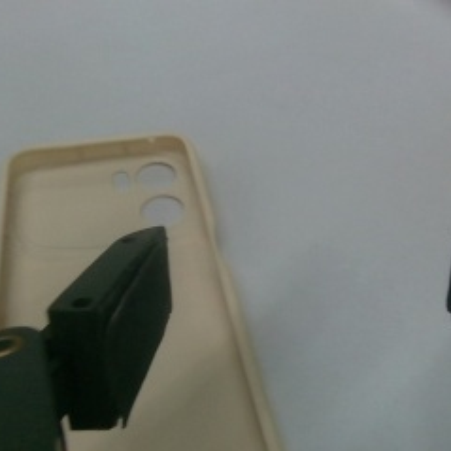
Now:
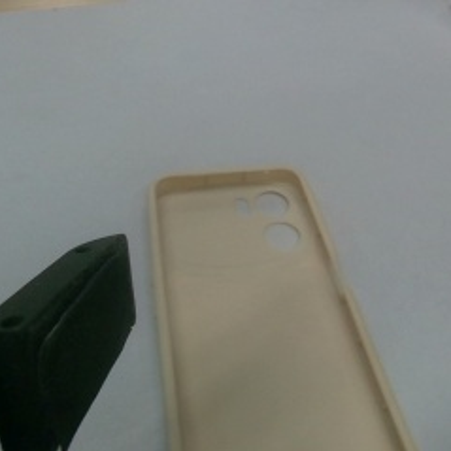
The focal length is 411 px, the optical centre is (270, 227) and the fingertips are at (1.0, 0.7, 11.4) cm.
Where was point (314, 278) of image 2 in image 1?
[193, 255]
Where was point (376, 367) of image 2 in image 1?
[249, 352]
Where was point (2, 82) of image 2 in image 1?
out of view
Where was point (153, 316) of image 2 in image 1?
out of view
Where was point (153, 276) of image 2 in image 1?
out of view
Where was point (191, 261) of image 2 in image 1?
[46, 244]
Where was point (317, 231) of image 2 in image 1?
[199, 201]
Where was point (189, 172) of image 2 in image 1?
[54, 144]
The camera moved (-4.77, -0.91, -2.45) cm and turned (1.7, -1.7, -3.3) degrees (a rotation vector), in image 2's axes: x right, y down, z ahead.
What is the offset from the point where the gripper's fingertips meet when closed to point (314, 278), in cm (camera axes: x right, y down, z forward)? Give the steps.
In image 1: (193, 255)
Lens distortion: small
Corrected for the turn = (193, 255) rotated by (-1.7, 1.7, 3.3) degrees = (204, 263)
Shift in x = 204 - 314 = -110 px
Pixels from centre = 204 - 270 = -66 px
Depth = (focal length * move right - pixels from centre * move ahead) / shift = (411 * (-4.77) - (-66) * (-2.45)) / (-110) = (-1960.47 - 161.7) / (-110) = -2122.17 / (-110) = 19.3 cm
Right of the camera = (x - centre x) * depth / focal length = (314 - 270) * 19.3 / 411 = 2.1 cm
Down from the camera = (y - centre y) * depth / focal length = (278 - 227) * 19.3 / 411 = 2.4 cm
From the fingertips = (right, down, depth) - fingertips = (2.1, 2.4, 19.3) - (1.0, 0.7, 11.4) = (1.1, 1.7, 7.9) cm
Would the fingertips close on that exact spot? no
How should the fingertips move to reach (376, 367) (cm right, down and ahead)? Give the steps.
In image 1: (249, 352)
Lens distortion: small
Corrected for the turn = (249, 352) rotated by (-1.7, 1.7, 3.3) degrees = (253, 364)
Shift in x = 253 - 376 = -123 px
Pixels from centre = 253 - 270 = -17 px
Depth = (focal length * move right - pixels from centre * move ahead) / shift = (411 * (-4.77) - (-17) * (-2.45)) / (-123) = (-1960.47 - 41.65) / (-123) = -2002.12 / (-123) = 16.3 cm
Right of the camera = (x - centre x) * depth / focal length = (376 - 270) * 16.3 / 411 = 4.2 cm
Down from the camera = (y - centre y) * depth / focal length = (367 - 227) * 16.3 / 411 = 5.6 cm
From the fingertips = (right, down, depth) - fingertips = (4.2, 5.6, 16.3) - (1.0, 0.7, 11.4) = (3.2, 4.9, 4.9) cm
Would the fingertips close on that exact spot? no
